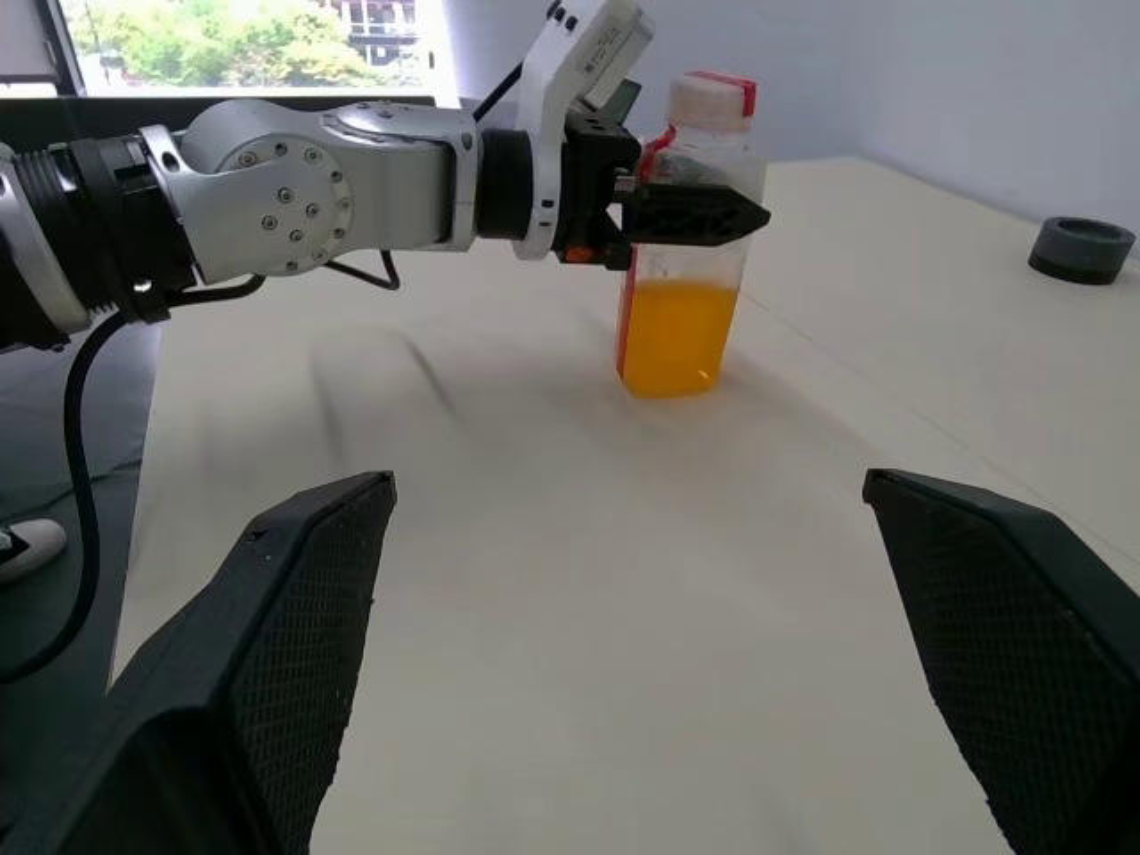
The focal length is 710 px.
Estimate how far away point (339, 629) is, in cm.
7.9
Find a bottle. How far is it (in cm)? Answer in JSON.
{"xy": [679, 294], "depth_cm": 36.2}
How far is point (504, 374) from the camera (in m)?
0.399
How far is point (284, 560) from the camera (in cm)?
7.0
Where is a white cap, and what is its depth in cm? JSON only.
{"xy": [706, 98], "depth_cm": 30.7}
